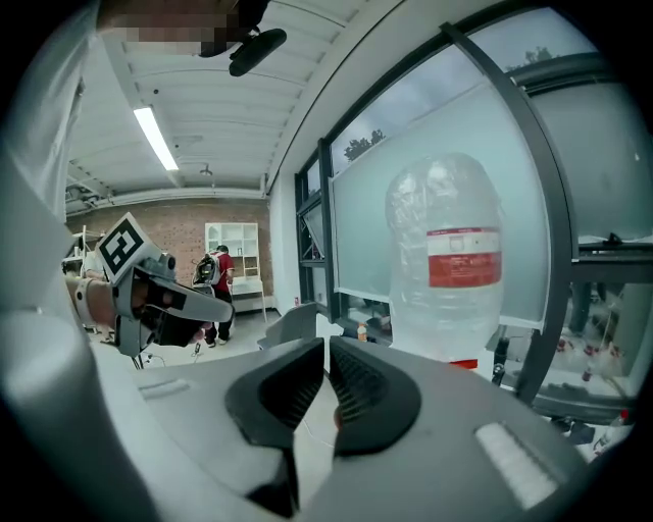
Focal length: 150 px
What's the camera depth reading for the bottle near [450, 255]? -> 0.23m
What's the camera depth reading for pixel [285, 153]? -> 1.98m
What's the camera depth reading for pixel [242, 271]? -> 2.99m
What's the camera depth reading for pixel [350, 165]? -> 1.38m
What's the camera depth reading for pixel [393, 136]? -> 0.93m
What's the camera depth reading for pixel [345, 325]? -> 1.58m
